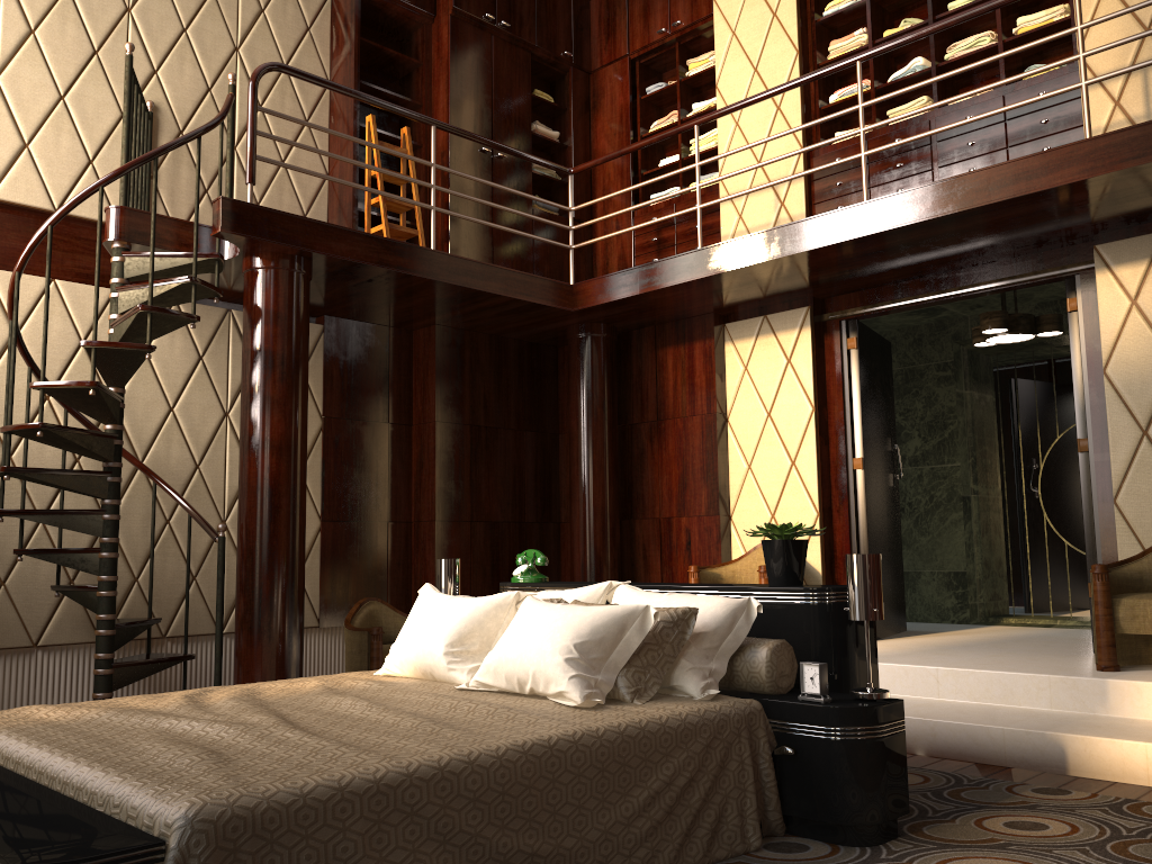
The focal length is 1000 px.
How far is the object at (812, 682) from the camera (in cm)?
270.9
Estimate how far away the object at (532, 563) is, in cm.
403.2
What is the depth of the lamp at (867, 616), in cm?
274.5
